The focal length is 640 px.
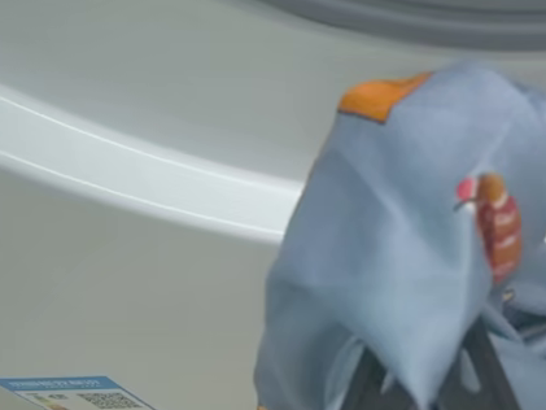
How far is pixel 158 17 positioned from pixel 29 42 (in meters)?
0.037

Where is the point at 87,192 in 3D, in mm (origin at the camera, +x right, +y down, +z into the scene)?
(-54, -3, 206)

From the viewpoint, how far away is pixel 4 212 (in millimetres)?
216

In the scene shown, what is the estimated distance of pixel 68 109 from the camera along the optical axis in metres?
0.204

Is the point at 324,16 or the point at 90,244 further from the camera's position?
the point at 90,244

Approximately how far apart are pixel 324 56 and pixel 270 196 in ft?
0.189

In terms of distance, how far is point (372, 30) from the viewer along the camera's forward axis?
0.166m

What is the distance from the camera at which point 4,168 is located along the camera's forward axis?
0.659 feet

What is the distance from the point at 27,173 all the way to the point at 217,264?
0.210 ft

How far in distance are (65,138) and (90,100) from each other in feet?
0.048

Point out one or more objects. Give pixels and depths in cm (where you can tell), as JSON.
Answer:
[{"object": "blue label sticker", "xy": [94, 406], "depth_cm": 35.7}, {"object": "light blue garment", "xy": [405, 232]}]

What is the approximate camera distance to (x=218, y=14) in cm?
17.2

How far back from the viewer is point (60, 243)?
22.7cm

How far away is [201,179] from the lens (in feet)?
0.703

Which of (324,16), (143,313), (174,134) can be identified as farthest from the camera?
(143,313)

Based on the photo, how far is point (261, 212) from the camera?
0.216 m

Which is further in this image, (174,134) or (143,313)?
(143,313)

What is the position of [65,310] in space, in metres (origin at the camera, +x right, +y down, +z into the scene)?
(-0.079, 0.042, 0.266)
